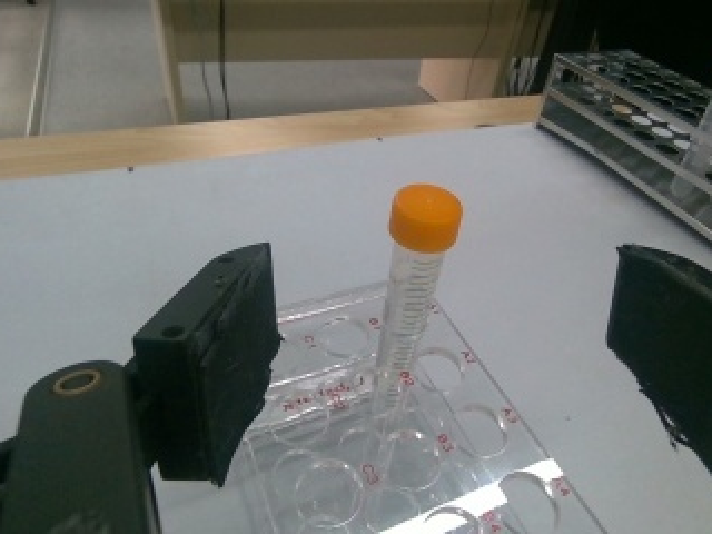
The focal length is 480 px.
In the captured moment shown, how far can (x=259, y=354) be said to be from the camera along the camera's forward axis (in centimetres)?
8.7

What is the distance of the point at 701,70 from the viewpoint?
1.065 metres

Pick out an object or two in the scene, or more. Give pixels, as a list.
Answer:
- clear plastic tray (410, 443)

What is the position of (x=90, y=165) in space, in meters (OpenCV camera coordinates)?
(-0.207, -0.079, 0.392)

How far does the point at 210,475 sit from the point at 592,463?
0.199 metres

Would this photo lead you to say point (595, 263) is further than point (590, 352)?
Yes

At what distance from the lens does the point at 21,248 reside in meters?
0.287

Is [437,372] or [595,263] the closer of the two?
[437,372]

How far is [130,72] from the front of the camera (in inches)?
84.41

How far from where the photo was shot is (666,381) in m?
0.082

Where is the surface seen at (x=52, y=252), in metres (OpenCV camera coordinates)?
(-0.171, -0.008, 0.286)

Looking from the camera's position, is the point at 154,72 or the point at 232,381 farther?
the point at 154,72

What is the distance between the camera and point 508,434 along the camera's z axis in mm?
143

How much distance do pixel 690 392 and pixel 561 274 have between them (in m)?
0.248

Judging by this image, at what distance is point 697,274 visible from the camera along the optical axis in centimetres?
8.0

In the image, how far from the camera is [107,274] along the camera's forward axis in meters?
0.277

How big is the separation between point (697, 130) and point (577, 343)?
0.669 ft

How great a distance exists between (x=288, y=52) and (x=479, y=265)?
135.5 cm
